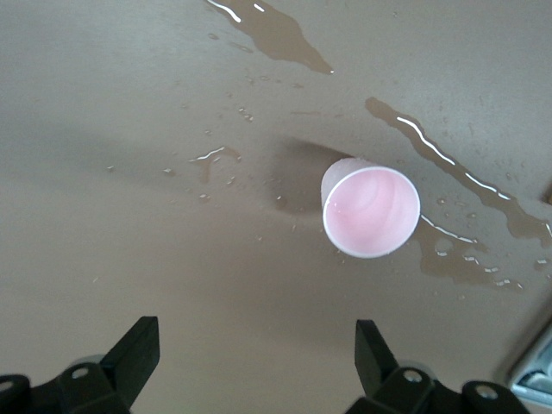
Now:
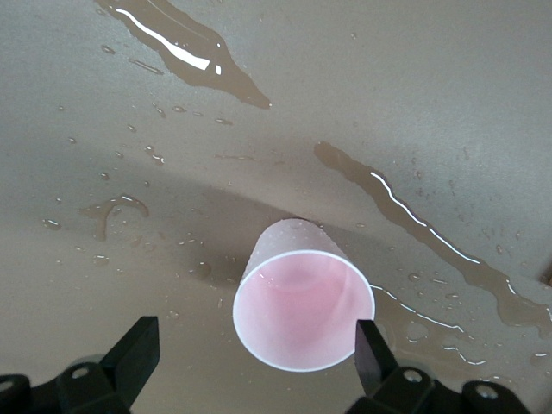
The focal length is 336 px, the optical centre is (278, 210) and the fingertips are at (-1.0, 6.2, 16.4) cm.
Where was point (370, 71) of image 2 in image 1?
[407, 40]
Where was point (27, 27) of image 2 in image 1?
[156, 24]
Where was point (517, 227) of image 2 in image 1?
[522, 157]
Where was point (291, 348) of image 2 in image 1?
[358, 243]
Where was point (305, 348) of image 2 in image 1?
[368, 243]
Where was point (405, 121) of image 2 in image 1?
[434, 77]
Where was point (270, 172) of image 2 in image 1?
[332, 123]
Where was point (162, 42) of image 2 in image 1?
[253, 28]
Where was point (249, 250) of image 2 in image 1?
[317, 184]
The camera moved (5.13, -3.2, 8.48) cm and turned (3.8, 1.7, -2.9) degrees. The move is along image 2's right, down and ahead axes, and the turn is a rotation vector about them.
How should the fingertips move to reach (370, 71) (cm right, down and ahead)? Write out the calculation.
In image 1: (407, 40)
Lens distortion: small
Corrected for the turn = (407, 40) rotated by (-3.8, -1.7, 2.9) degrees = (400, 75)
Shift in x = 400 - 370 = 30 px
Pixels from centre = 400 - 278 = 122 px
Depth = (focal length * move right - pixels from centre * move ahead) / shift = (336 * 5.13 - 122 * 8.48) / 30 = (1723.68 - 1034.56) / 30 = 689.12 / 30 = 23.0 cm
Right of the camera = (x - centre x) * depth / focal length = (370 - 278) * 23.0 / 336 = 6.3 cm
Down from the camera = (y - centre y) * depth / focal length = (71 - 210) * 23.0 / 336 = -9.5 cm
From the fingertips = (right, down, depth) - fingertips = (6.3, -9.5, 23.0) - (-1.0, 6.2, 16.4) = (7.3, -15.7, 6.6) cm
Would the fingertips close on that exact spot? no
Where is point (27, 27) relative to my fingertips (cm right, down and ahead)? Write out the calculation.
In image 1: (156, 24)
Lens distortion: small
Corrected for the turn = (156, 24) rotated by (-3.8, -1.7, 2.9) degrees = (158, 44)
Shift in x = 158 - 27 = 131 px
Pixels from centre = 158 - 278 = -120 px
Depth = (focal length * move right - pixels from centre * move ahead) / shift = (336 * 5.13 - (-120) * 8.48) / 131 = (1723.68 - (-1017.6)) / 131 = 2741.28 / 131 = 20.9 cm
Right of the camera ≈ -15.8 cm
Down from the camera ≈ -11.5 cm
From the fingertips = (right, down, depth) - fingertips = (-15.8, -11.5, 20.9) - (-1.0, 6.2, 16.4) = (-14.8, -17.7, 4.5) cm
Would the fingertips close on that exact spot? no
